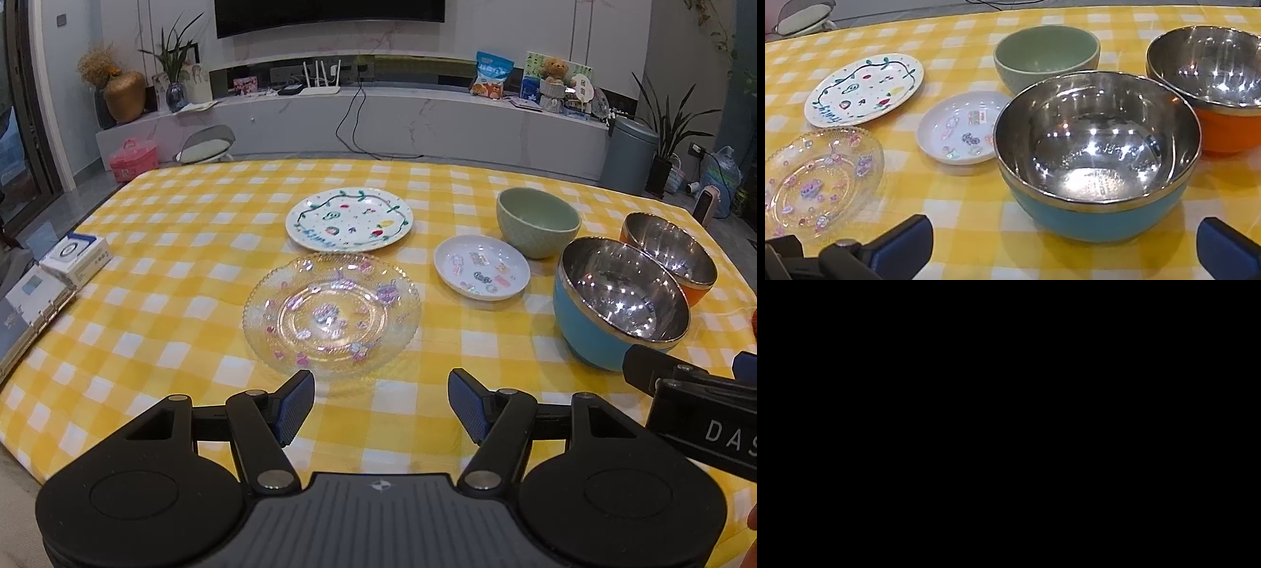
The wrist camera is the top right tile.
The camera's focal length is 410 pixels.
Seen from the camera, the blue bowl at (1098, 147) lies at a depth of 11.1 inches.
The straight-line distance between the orange bowl at (1227, 86) and the blue bowl at (1098, 147) is 5.2 inches.
For the blue bowl at (1098, 147), the width is 4.5 inches.
The camera sees the orange bowl at (1227, 86) at a depth of 12.9 inches.
